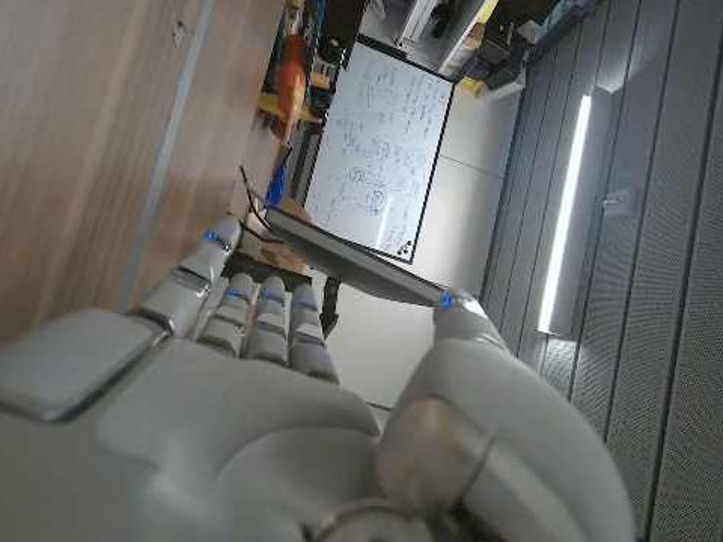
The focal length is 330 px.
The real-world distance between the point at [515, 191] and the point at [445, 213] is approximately 0.49 metres.
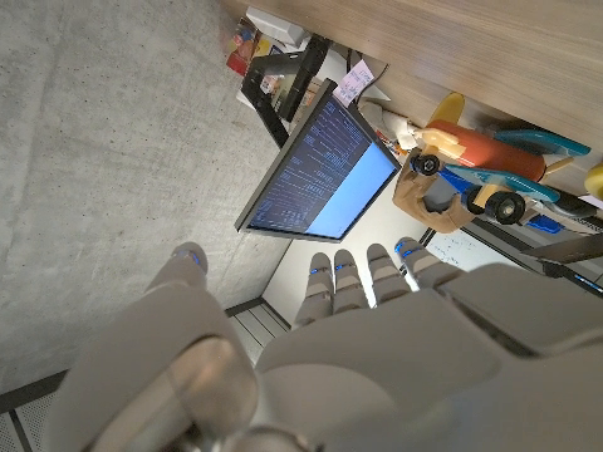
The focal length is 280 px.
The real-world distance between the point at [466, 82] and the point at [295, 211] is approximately 0.47 metres.
